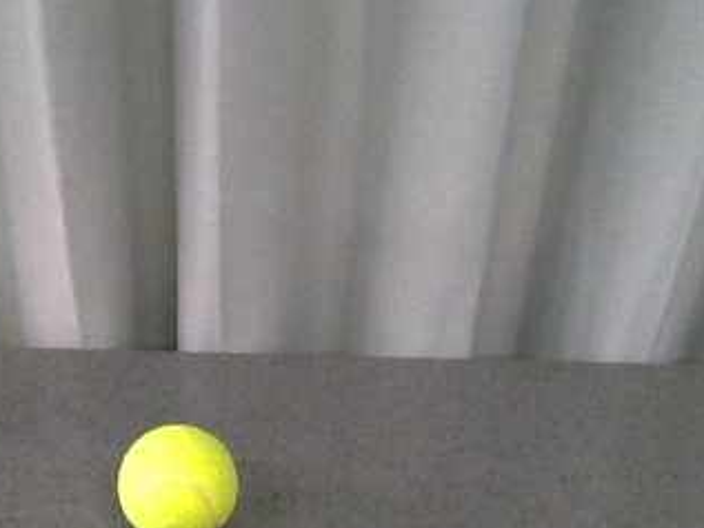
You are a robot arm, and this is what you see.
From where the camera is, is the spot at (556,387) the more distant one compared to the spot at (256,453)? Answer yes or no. yes
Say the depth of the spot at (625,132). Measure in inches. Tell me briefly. Seen from the camera, the spot at (625,132) lies at a depth of 26.6 inches.
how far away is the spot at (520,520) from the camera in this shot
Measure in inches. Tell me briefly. The camera sees the spot at (520,520) at a depth of 21.1 inches.
